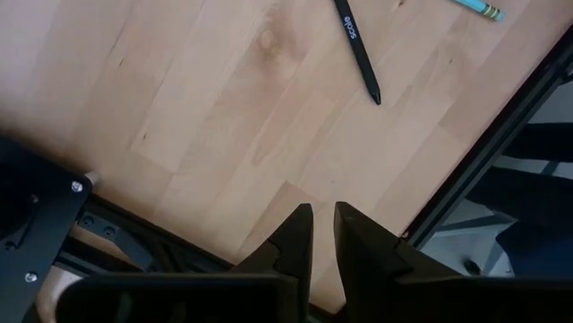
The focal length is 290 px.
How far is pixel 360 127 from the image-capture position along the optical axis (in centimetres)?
27.9

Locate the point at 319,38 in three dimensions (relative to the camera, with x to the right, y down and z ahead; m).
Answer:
(0.026, -0.111, 0.253)

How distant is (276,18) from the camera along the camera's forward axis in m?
0.25

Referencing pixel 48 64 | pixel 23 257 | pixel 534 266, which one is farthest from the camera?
pixel 534 266

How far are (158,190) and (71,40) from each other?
0.15 m

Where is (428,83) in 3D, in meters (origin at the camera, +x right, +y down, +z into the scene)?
(0.131, -0.076, 0.270)

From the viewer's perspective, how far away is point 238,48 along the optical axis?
25.1cm

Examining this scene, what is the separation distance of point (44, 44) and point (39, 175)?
0.11 metres

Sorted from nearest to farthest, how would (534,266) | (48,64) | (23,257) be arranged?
(48,64)
(23,257)
(534,266)

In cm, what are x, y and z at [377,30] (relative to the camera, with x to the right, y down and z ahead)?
(7.8, -11.8, 25.4)

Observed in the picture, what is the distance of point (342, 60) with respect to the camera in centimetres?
26.0

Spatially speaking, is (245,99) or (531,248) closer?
(245,99)

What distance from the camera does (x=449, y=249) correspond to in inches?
48.41

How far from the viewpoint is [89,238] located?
0.29 metres

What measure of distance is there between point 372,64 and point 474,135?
0.13 metres

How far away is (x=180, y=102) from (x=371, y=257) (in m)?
0.24

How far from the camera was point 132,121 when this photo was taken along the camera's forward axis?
26.3cm

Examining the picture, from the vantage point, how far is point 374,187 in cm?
29.8

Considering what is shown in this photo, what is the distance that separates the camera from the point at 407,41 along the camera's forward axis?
0.848 ft

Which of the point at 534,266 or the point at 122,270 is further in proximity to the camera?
the point at 534,266

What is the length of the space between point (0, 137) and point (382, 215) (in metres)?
0.35

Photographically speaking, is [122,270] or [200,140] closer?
[200,140]

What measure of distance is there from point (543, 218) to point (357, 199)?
73.6cm
